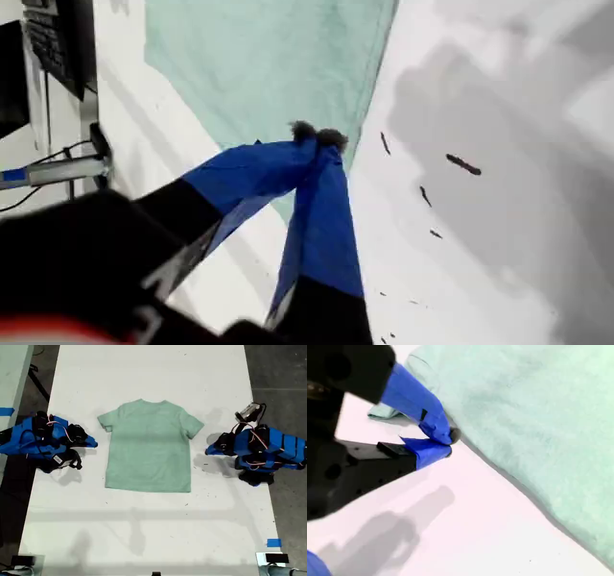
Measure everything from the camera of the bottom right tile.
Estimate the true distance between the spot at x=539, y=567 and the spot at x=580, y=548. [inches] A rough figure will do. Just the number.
1
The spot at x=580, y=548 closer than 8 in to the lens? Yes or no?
Yes
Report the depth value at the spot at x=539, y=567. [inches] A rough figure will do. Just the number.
4
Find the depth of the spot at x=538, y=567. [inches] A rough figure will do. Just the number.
4
